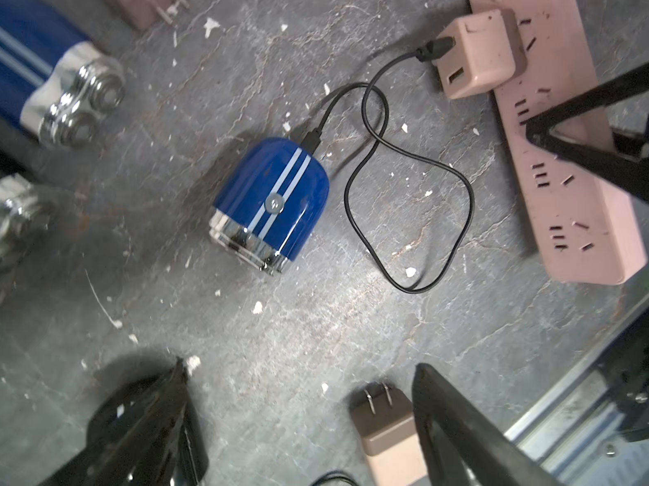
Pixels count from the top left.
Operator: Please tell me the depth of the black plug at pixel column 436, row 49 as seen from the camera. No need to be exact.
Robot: 7 inches
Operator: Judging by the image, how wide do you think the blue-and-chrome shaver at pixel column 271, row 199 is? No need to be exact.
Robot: 2 inches
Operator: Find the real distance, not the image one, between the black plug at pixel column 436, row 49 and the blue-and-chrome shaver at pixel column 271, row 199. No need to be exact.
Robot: 5 inches
